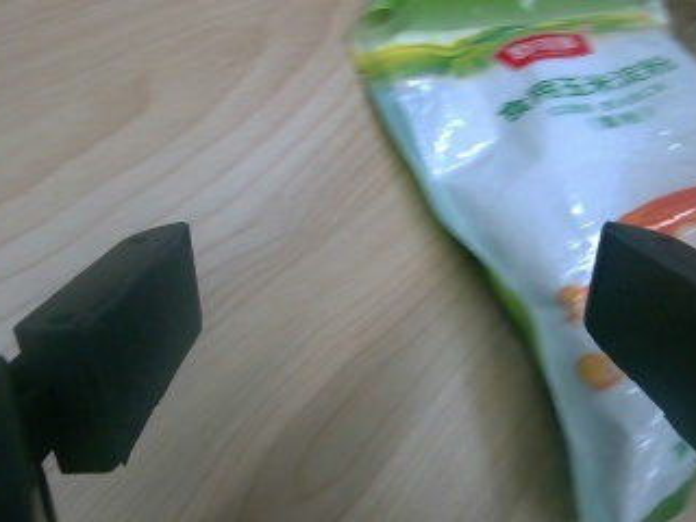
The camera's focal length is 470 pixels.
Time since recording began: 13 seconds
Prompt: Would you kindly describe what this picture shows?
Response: The picture shows a slightly blurry close-up of a shiny white and green food-style packet with a red label, resting on a light wood-grain surface, with two dark gripper fingers at the sides.

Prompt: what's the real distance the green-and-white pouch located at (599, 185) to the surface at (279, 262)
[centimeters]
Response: approx 10 centimeters

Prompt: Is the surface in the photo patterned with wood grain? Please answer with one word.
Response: Yes

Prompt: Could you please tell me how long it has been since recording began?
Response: 13 seconds

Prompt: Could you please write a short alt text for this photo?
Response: A green and white plastic packet lies on a wood-grain surface between two dark gripper fingers.

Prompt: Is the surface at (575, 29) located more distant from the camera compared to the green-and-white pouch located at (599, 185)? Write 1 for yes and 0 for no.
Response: 1

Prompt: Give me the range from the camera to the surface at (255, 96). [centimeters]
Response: The depth is 17 centimeters.

